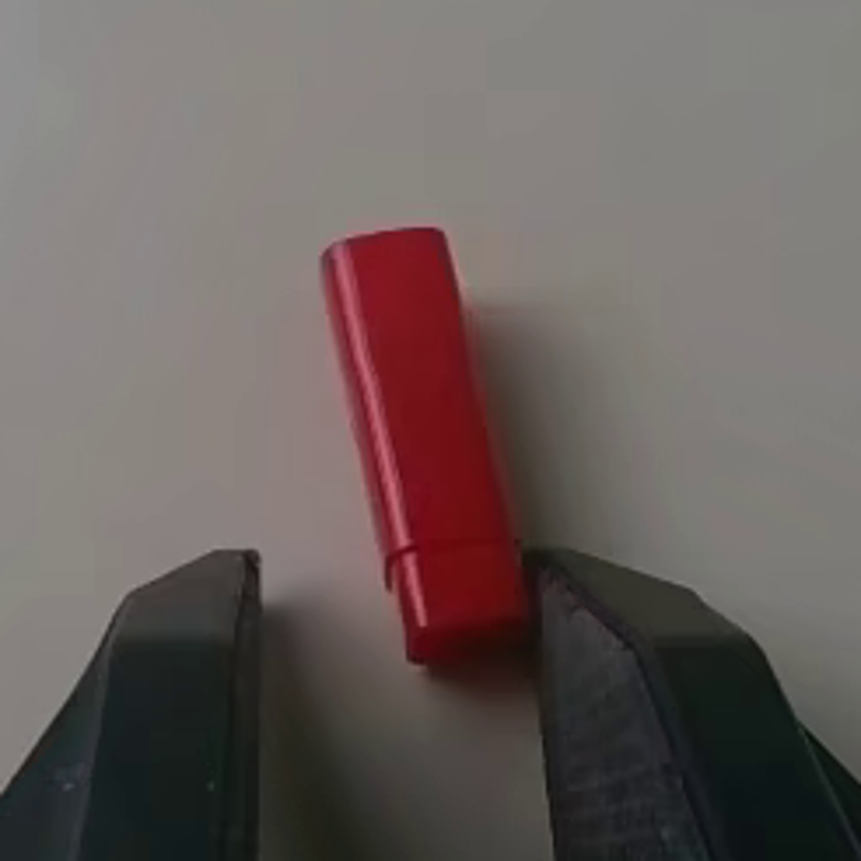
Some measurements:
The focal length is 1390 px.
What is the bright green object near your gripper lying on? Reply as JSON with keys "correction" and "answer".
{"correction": "The object is red, not green", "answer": "a plain greyish surface"}
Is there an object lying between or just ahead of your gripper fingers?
Yes, there is.
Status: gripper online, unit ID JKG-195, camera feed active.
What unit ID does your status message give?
JKG-195
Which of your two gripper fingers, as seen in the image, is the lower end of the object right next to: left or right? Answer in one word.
Right
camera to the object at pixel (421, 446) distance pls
About 98 millimetres
